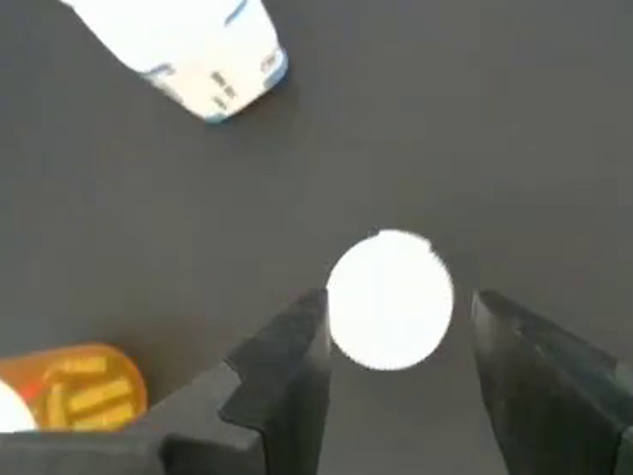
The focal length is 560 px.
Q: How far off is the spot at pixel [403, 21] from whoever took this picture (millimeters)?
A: Around 184 mm.
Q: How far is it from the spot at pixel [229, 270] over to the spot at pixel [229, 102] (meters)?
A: Around 0.055 m.
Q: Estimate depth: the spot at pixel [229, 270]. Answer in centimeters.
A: Around 19.0 cm.
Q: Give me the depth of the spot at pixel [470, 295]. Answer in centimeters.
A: Around 17.9 cm.
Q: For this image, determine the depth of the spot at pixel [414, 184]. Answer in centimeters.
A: Around 18.2 cm.
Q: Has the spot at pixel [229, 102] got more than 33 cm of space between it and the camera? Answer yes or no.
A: No.
